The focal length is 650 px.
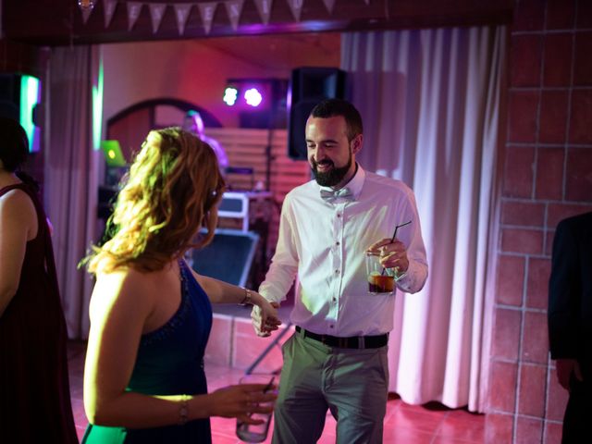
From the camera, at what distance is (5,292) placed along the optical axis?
2203 millimetres

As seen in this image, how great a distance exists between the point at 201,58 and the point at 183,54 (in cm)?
58

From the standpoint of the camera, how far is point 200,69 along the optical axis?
971cm

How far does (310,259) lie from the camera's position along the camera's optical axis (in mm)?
2266

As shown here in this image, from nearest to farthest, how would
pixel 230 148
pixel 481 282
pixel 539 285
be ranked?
pixel 539 285
pixel 481 282
pixel 230 148

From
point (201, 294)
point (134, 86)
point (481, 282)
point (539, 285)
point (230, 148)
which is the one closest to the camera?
point (201, 294)

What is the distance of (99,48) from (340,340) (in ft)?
12.9

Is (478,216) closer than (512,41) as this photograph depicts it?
No

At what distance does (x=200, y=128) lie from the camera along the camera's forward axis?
277 inches

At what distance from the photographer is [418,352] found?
4152 millimetres

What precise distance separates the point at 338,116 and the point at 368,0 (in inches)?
78.2

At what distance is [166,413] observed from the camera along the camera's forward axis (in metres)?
1.29

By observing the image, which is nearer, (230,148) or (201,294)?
(201,294)

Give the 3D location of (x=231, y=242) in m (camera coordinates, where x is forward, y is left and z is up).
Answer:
(5.96, 0.59, -0.19)

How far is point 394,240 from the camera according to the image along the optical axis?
2.00 metres

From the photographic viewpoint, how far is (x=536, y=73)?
3193 millimetres

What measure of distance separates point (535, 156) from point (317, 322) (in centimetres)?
164

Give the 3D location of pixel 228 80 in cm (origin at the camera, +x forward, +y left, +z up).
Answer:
(1030, 106, 224)

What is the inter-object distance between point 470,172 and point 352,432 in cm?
234

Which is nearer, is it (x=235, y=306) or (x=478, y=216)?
(x=478, y=216)

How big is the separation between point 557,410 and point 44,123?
433 cm

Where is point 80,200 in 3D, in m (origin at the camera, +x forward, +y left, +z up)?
(5.25, 1.75, 0.18)

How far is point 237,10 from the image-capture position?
4.19 meters
